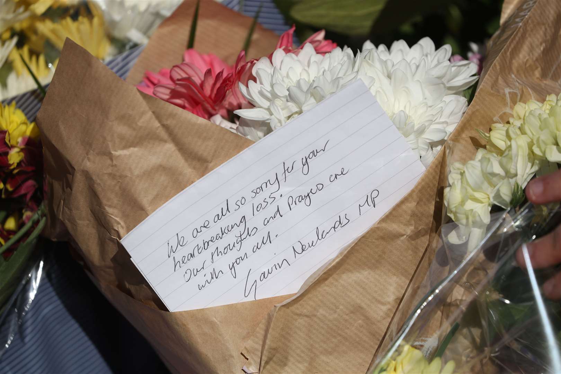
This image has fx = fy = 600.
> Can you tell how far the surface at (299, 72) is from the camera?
The depth is 339mm.
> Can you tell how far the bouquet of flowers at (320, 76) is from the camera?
The depth is 323mm.
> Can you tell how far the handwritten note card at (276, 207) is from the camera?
The depth is 321mm.
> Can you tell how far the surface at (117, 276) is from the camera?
The depth is 348mm.
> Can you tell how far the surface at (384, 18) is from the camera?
The depth is 478mm.
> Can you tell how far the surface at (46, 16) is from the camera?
The depth is 417mm.
